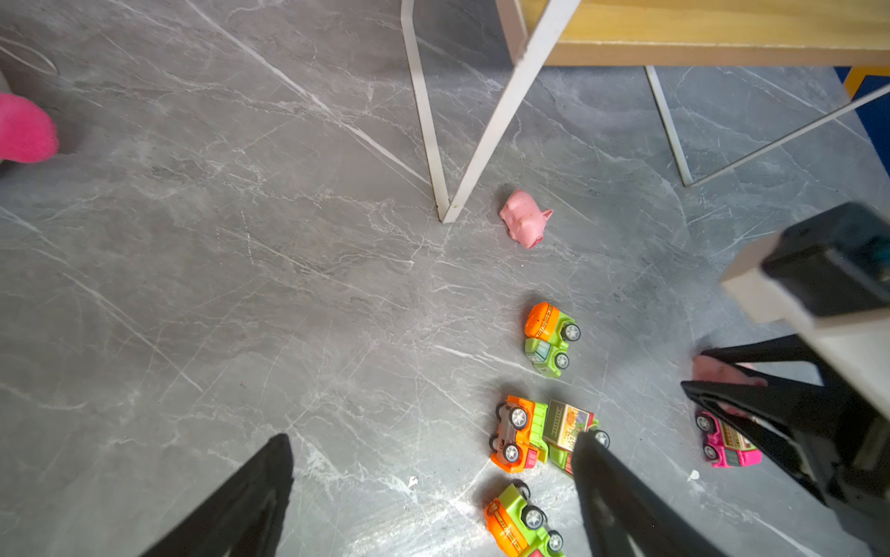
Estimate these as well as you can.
please estimate depth for the pink pig roughly 25.9 centimeters
To point the jaws dead-on at the pink pig, how much should they move horizontally and vertically in the gripper frame? right 7.4 centimeters / up 1.0 centimeters
